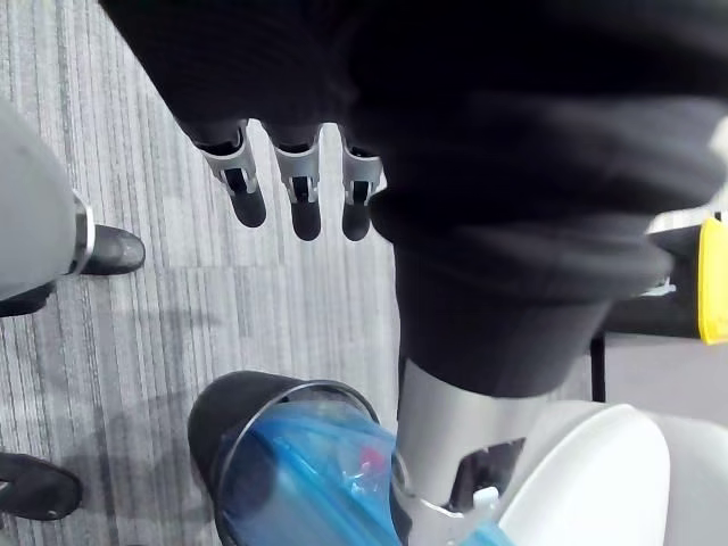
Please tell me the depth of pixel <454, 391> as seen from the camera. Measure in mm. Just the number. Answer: 70
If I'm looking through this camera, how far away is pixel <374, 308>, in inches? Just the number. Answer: 29
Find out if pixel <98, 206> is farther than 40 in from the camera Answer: no
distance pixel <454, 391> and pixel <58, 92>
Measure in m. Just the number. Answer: 0.62
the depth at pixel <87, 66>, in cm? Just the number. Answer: 45
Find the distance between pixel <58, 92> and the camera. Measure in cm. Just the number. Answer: 44
